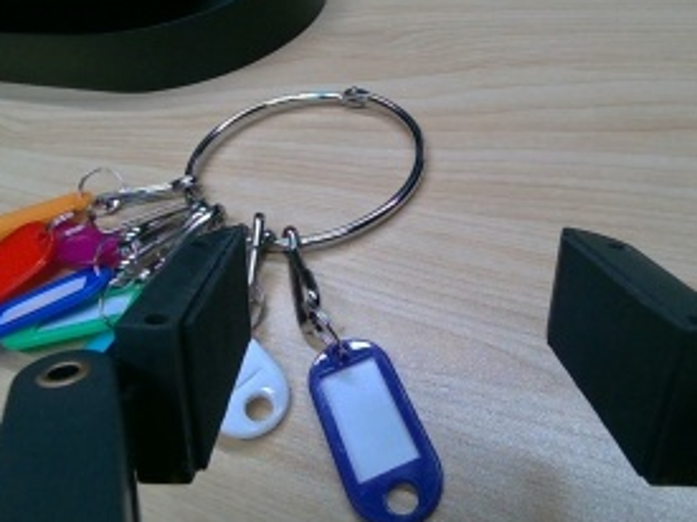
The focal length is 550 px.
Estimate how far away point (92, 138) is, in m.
0.241
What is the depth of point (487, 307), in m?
0.148
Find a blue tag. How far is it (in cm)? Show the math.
Position in the image: (386, 457)
Endpoints: (333, 455), (416, 415)
Size in the image = √((416 - 333)² + (455 - 415)²) = 92 px
Actual size ≈ 2.1 cm
Distance = focal length × actual size / size in the image = 550 × 2.1 / 92 = 12.6 cm
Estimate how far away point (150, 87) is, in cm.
25.8
